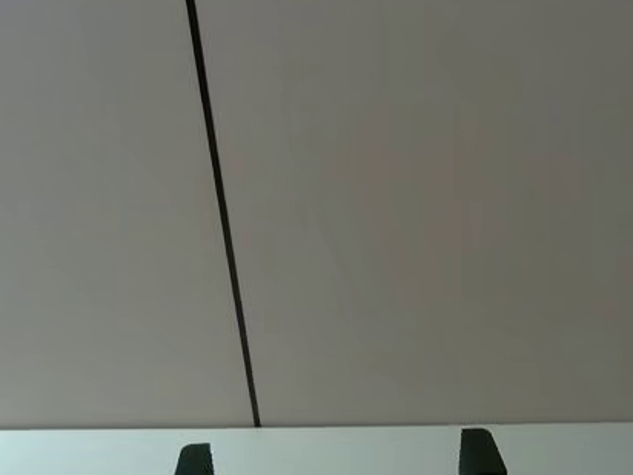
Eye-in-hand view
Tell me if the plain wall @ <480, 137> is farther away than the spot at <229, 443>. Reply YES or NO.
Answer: NO
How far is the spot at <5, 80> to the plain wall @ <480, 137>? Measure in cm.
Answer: about 23.5 centimeters
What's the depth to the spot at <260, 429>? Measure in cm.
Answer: about 43.0 centimeters
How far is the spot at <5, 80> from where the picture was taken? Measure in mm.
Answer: about 300 millimeters
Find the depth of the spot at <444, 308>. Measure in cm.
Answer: about 36.7 centimeters
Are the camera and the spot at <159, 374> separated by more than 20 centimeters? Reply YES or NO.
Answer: YES
